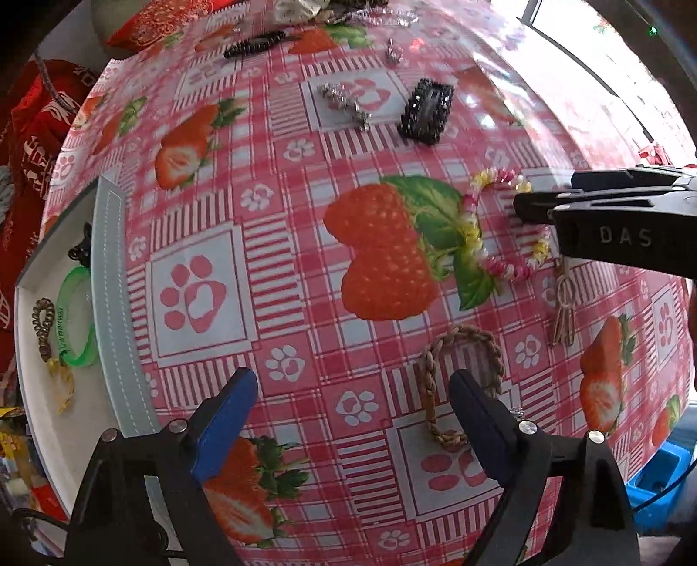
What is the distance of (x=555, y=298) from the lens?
0.128 m

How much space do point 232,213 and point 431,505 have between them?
204mm

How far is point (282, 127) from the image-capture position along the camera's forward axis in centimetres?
15.1

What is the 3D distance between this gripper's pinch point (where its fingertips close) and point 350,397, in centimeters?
1.5

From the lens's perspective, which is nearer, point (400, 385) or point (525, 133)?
point (400, 385)

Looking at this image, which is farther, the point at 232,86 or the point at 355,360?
the point at 232,86

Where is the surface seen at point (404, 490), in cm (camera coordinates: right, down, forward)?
(2.9, 10.3, 11.6)

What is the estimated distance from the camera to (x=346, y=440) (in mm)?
121

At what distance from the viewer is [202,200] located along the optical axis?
144 millimetres

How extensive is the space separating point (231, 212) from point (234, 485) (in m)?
0.160

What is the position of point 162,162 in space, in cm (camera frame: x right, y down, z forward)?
(-14.9, -10.7, 15.3)

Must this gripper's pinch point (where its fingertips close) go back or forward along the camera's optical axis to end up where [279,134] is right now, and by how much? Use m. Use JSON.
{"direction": "forward", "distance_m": 0.020}

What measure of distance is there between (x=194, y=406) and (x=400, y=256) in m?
0.141

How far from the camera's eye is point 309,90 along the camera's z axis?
0.158 metres

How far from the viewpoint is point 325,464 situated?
11.9cm

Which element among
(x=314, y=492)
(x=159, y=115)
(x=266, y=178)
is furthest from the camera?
(x=159, y=115)

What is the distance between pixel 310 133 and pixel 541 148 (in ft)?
0.572

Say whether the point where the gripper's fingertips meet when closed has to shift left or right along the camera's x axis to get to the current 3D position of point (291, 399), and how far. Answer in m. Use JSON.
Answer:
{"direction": "left", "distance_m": 0.030}

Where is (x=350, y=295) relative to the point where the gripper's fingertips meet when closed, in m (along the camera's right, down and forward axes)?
(0.000, -0.036, 0.001)

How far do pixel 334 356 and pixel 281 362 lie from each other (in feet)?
0.088

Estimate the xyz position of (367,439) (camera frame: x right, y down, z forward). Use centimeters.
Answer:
(0.8, 7.1, 12.0)

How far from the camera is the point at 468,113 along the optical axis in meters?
0.151

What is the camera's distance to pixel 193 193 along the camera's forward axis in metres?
0.145

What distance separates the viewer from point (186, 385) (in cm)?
12.6

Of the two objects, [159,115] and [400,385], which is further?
[159,115]

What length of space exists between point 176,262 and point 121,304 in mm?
49

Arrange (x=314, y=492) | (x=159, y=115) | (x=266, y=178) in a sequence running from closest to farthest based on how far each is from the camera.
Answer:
(x=314, y=492) → (x=266, y=178) → (x=159, y=115)
